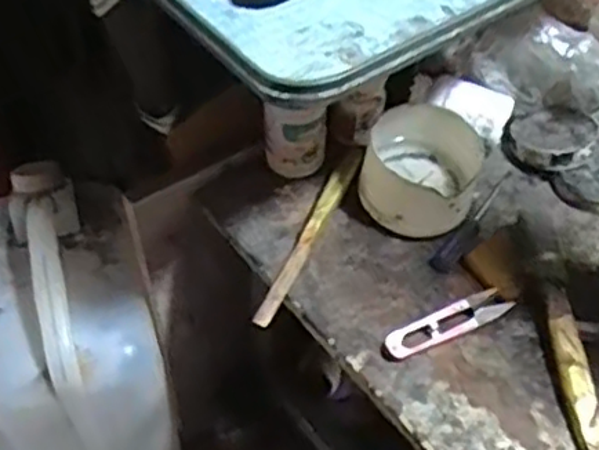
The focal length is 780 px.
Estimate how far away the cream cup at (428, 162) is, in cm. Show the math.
Endpoints: (421, 102), (421, 239)
Physical size ≈ 10.8 cm
Size in the image = 239 - 102 = 137 px
Depth = focal length * physical size / size in the image = 780 * 10.8 / 137 = 61.5 cm
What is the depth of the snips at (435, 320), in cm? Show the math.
Endpoints: (387, 354), (512, 301)
Physical size ≈ 9.9 cm
Size in the image = sqrt((512 - 387)^2 + (354 - 301)^2) = 136 px
Depth = focal length * physical size / size in the image = 780 * 9.9 / 136 = 56.8 cm
